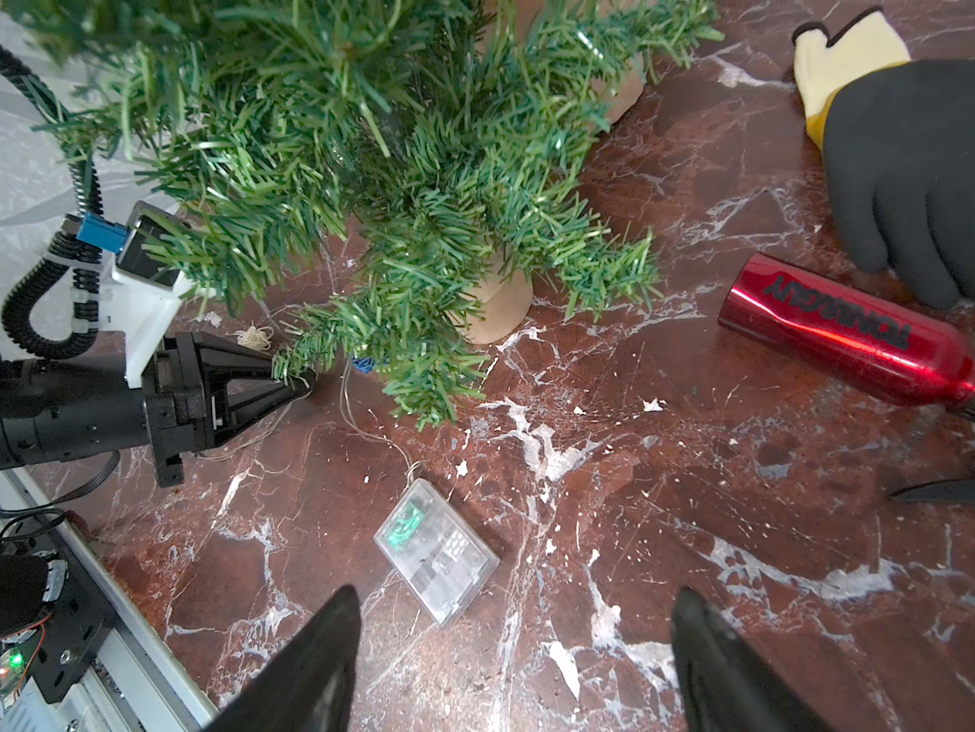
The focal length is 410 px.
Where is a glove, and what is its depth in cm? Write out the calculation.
Location: (917, 128)
Endpoints: (890, 266), (973, 60)
Span in pixels = √((973 − 890)² + (266 − 60)²) = 222 px
Real span ≈ 14.3 cm
Distance from the camera = focal length × real span / span in pixels = 410 × 14.3 / 222 = 26.4 cm
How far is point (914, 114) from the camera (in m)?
0.264
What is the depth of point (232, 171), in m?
0.152
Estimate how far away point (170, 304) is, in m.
0.227
